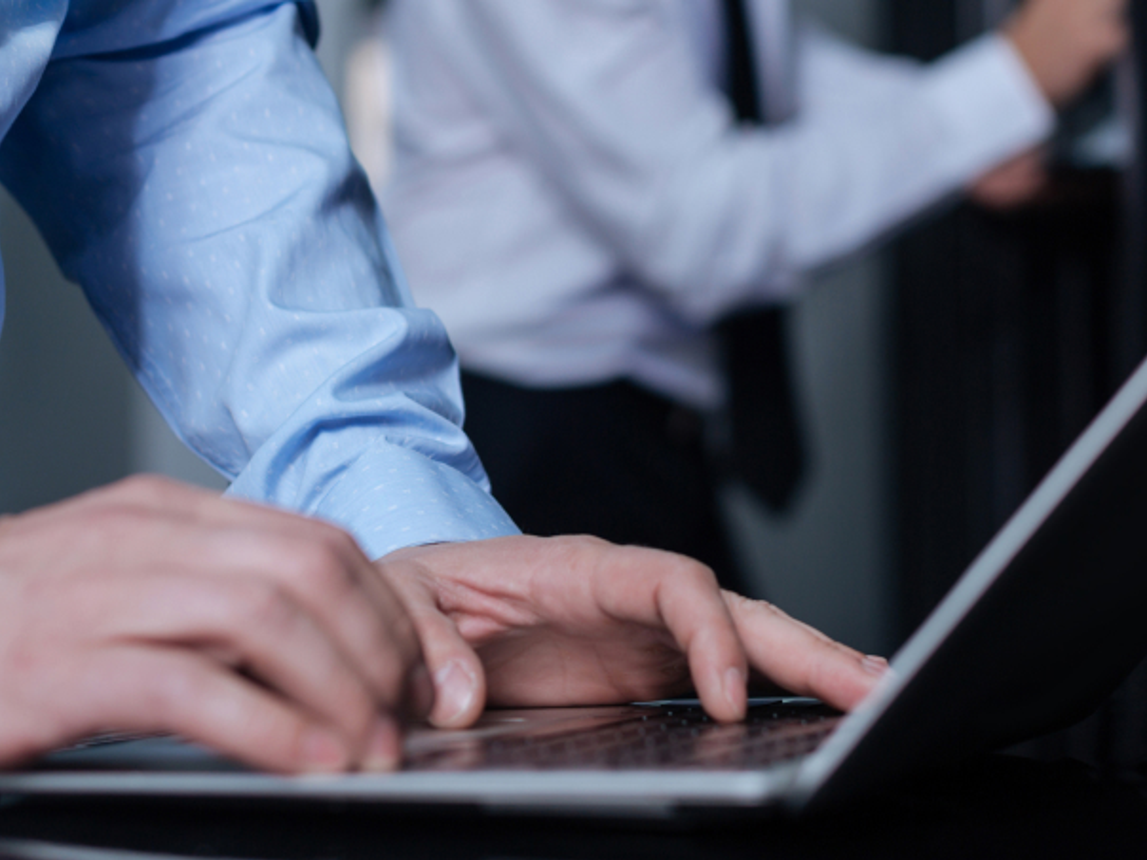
[INFO] distance from the laptop keyboard near (635,741) to the laptop near (1068,530): 13.4 cm
[INFO] estimated depth of the dark trousers near (602,467): 146.2 cm
[INFO] front-most of the laptop, the laptop keyboard: The laptop
